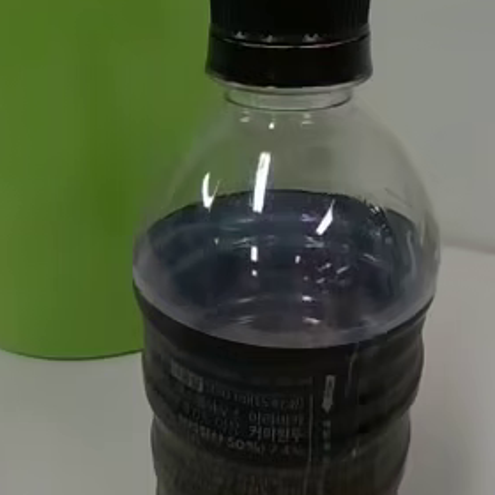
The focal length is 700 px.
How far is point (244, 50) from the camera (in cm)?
12.2
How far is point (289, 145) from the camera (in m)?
0.133
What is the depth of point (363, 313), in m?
0.134
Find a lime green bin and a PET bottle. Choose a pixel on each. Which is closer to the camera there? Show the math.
Lime green bin: at (43, 45), depth ~ 23.6 cm
PET bottle: at (285, 327), depth ~ 13.1 cm
Depths: 13.1 < 23.6
Answer: PET bottle
